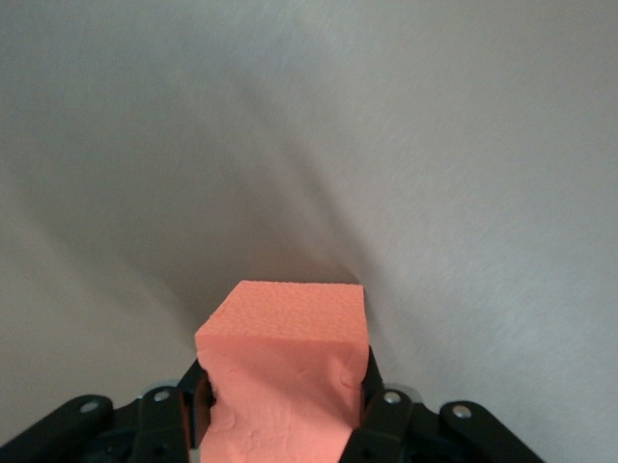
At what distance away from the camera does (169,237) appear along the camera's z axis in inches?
7.11

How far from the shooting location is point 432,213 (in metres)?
0.17

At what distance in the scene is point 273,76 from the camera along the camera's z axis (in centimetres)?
16.4

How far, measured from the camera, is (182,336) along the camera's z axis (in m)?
0.19

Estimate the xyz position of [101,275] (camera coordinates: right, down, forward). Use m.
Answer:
(-0.106, 0.020, 0.187)

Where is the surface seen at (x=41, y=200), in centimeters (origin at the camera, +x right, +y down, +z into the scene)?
(-13.4, -1.8, 18.4)

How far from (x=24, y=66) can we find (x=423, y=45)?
18.2 centimetres

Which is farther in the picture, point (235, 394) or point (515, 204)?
point (515, 204)

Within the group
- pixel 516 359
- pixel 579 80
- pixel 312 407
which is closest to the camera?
pixel 312 407

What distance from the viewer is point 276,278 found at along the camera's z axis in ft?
0.59

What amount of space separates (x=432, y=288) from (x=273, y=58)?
12.6 centimetres

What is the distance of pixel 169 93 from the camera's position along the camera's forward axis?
16.9cm

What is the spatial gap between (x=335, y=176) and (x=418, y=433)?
10.6 cm

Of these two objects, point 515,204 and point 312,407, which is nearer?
point 312,407

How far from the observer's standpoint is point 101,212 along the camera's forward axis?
182 millimetres

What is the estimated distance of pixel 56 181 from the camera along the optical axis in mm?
181

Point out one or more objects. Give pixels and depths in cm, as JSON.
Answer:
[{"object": "orange block", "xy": [285, 375], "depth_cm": 13.0}]

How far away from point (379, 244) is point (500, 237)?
2.12 inches
